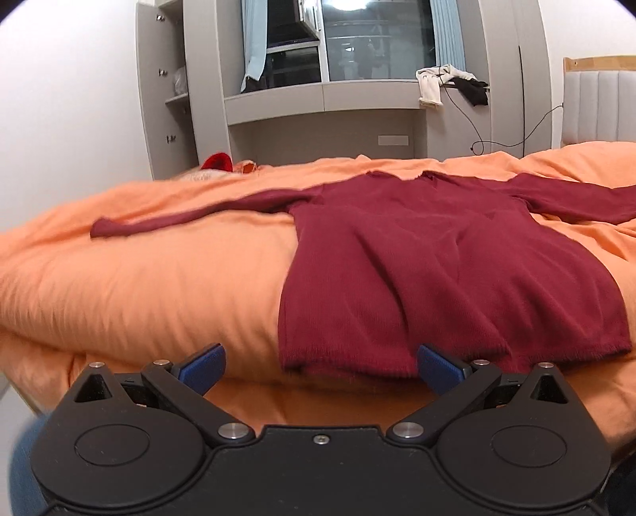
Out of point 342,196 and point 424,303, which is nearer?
point 424,303

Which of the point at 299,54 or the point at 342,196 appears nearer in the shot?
the point at 342,196

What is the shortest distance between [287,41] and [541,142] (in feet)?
7.42

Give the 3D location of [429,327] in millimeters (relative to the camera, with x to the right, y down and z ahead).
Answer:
(72, 38, 197)

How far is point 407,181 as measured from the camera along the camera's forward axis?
501 mm

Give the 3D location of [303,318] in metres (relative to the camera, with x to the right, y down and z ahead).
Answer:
(-0.017, 0.033, 0.211)

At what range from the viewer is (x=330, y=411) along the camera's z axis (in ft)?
0.77

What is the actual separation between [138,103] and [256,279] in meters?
2.12

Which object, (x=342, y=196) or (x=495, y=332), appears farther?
(x=342, y=196)

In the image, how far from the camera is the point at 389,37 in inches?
81.32

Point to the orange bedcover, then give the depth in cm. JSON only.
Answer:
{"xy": [158, 278], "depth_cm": 26.6}

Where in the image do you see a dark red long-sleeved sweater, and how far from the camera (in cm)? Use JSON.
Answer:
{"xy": [429, 261], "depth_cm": 22.0}

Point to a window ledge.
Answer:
[322,95]

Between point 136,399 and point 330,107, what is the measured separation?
1987 mm

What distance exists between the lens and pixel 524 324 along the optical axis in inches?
7.97

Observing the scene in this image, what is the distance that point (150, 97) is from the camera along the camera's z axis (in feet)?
5.21

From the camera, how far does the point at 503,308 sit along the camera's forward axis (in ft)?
0.68

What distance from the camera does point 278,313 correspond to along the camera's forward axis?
0.23m

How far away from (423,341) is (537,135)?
2250 mm

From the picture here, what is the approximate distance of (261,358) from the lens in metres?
0.22
